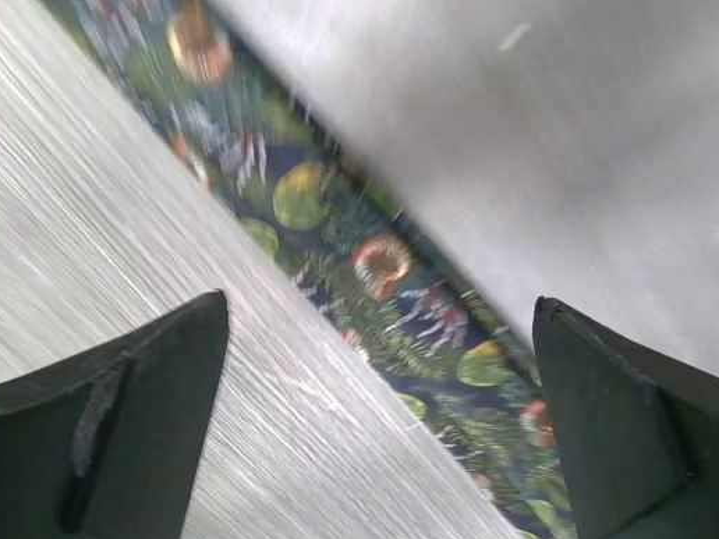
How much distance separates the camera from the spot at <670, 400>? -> 7.7 cm
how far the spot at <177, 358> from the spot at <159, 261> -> 12.0 cm
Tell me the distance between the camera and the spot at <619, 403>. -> 9.3 cm
